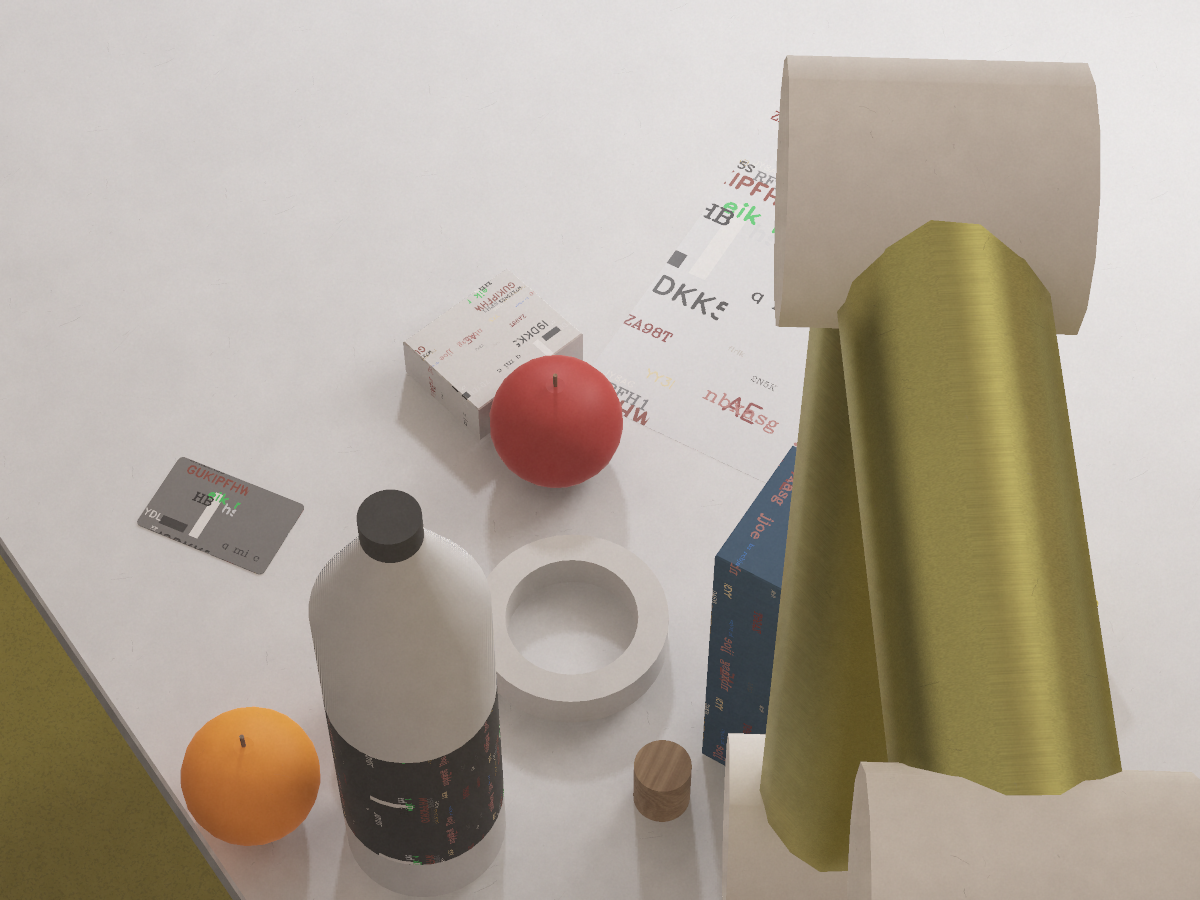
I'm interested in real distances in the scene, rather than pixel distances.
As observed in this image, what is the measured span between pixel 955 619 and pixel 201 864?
171.1 cm

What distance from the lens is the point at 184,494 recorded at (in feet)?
5.22

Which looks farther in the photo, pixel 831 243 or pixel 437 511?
pixel 437 511

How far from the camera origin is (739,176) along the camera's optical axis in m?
1.73

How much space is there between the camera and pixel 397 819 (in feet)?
4.49

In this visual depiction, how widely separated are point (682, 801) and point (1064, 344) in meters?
0.41

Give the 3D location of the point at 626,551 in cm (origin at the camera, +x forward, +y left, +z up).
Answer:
(154.0, -1.5, -5.9)

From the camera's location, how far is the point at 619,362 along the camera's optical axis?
5.401 feet

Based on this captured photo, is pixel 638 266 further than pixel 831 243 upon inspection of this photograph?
Yes

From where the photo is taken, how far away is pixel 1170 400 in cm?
163.0

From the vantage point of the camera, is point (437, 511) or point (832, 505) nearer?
point (832, 505)

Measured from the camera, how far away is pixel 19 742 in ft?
8.06

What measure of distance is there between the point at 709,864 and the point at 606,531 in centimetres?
22.4

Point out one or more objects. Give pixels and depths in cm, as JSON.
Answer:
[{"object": "bottle", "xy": [411, 700], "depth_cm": 126.3}]

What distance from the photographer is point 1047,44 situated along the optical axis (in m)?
1.80

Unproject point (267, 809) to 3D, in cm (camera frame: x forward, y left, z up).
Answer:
(141.3, 17.7, -19.1)

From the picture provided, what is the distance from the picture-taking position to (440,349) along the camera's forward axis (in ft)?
5.29

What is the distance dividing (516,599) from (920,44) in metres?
0.52
